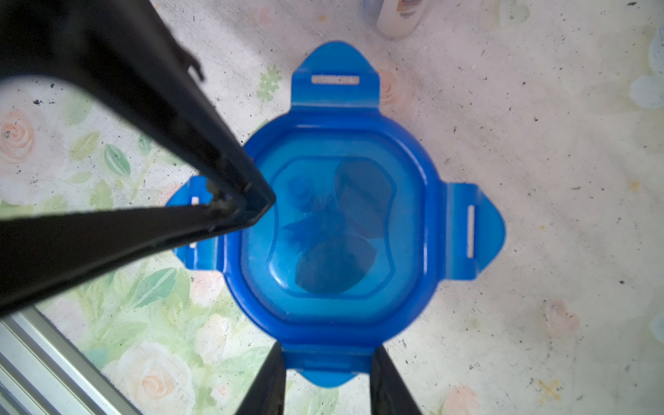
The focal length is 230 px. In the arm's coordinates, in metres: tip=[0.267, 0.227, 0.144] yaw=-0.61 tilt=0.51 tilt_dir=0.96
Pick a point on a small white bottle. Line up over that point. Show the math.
Small white bottle: pixel (399, 16)
Where the gripper would land: (327, 344)
Error right in the picture ≈ 0.069 m
Error up in the picture ≈ 0.238 m
Picture right, in the arm's axes = (cos(yaw), sin(yaw)) = (cos(-0.61), sin(-0.61)) = (0.820, -0.573)
Picture up, in the arm's axes = (-sin(yaw), cos(yaw)) = (0.573, 0.820)
Move = error right × picture right + error up × picture up = 0.069 × (0.820, -0.573) + 0.238 × (0.573, 0.820) = (0.193, 0.156) m
Goal = tip + move = (0.267, 0.227) + (0.193, 0.156) = (0.460, 0.383) m
Distance to move = √(0.193² + 0.156²) = 0.248 m
Lined up to begin with (within 0.02 m)? 0.248 ≥ 0.02, so no
